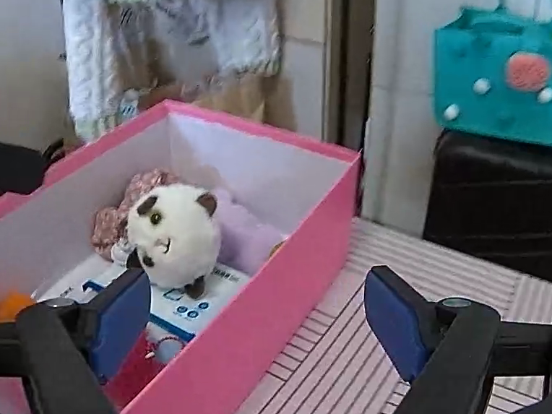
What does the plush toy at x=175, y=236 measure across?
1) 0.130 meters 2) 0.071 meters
2) 0.071 meters
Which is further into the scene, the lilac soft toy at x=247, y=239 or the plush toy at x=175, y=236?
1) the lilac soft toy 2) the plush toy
1) the lilac soft toy
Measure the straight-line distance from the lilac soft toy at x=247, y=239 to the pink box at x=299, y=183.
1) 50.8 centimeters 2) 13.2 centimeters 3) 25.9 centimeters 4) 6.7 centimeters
4) 6.7 centimeters
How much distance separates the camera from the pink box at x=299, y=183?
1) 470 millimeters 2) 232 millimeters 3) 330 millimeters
1) 470 millimeters
